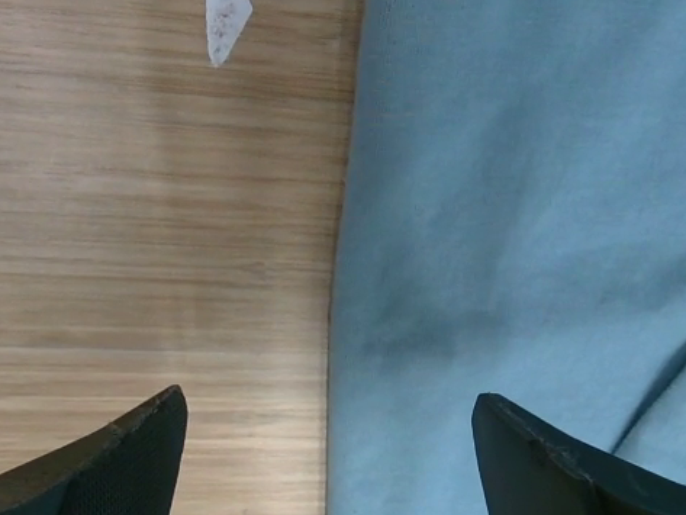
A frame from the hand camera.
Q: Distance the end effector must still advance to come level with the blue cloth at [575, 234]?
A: 0.036 m from the fingertips.
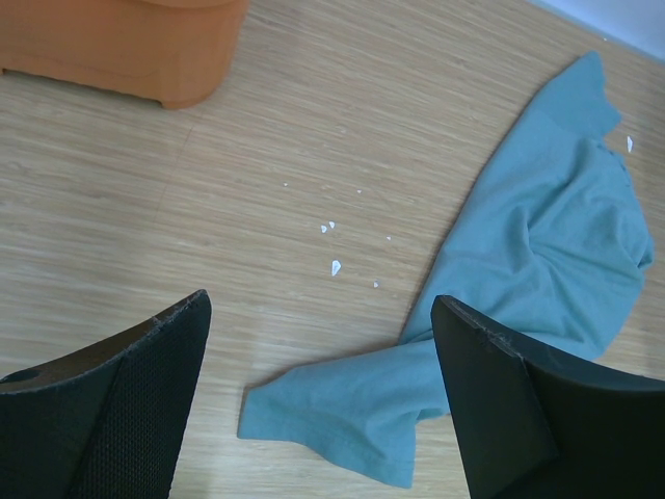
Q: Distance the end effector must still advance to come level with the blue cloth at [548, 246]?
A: 0.231 m from the fingertips.
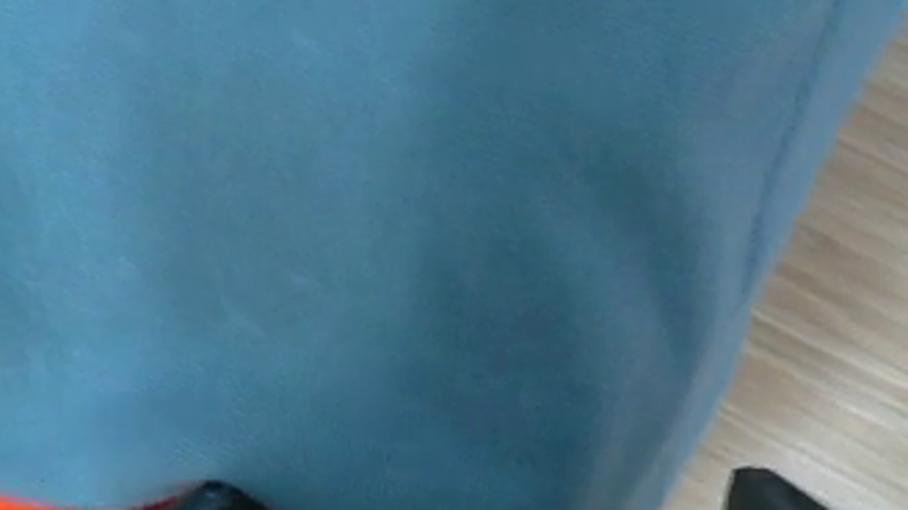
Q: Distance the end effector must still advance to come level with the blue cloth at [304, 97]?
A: 0.012 m from the fingertips.
